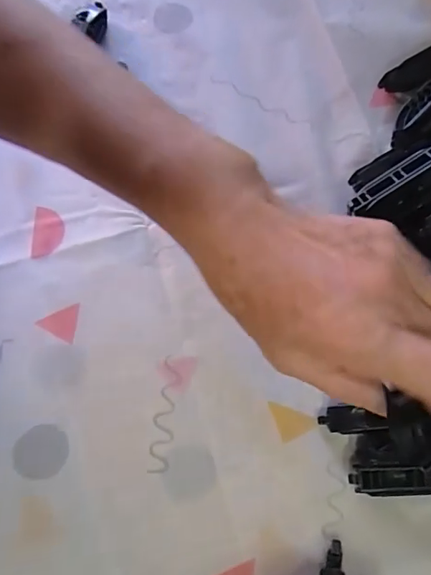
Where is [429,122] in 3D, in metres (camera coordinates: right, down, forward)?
(0.151, -0.116, 0.321)

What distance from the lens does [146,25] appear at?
0.40 meters

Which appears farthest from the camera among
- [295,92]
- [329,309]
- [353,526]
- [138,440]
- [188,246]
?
[295,92]

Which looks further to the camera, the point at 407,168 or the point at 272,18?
the point at 272,18

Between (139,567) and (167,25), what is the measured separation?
1.274 ft

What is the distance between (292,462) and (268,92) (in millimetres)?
274

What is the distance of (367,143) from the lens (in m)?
0.36

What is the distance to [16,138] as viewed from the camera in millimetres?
266

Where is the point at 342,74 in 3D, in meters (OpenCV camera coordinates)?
(0.102, -0.170, 0.371)

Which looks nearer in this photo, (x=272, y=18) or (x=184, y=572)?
(x=184, y=572)

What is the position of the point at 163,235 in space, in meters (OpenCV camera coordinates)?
(-0.034, -0.037, 0.343)

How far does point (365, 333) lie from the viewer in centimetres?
18.0

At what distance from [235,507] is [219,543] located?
2.1cm

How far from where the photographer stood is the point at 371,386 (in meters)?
0.21

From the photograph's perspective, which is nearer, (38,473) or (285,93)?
(38,473)

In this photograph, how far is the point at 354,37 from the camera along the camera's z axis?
381 millimetres

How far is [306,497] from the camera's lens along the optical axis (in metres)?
0.29

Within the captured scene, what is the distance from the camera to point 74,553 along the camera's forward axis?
29.9 centimetres

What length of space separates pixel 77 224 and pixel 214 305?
11.5cm

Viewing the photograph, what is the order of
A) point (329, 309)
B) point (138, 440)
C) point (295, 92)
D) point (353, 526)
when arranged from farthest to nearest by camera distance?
point (295, 92) > point (138, 440) > point (353, 526) > point (329, 309)

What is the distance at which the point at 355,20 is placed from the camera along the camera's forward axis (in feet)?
1.26

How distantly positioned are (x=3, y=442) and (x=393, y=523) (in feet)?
0.79

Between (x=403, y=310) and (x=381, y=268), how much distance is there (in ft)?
0.06
